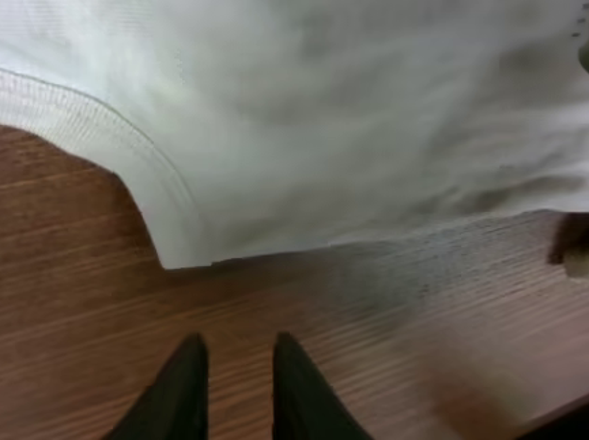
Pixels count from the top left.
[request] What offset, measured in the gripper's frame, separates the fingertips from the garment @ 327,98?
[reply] right by 2.4cm, up by 4.2cm, forward by 5.7cm
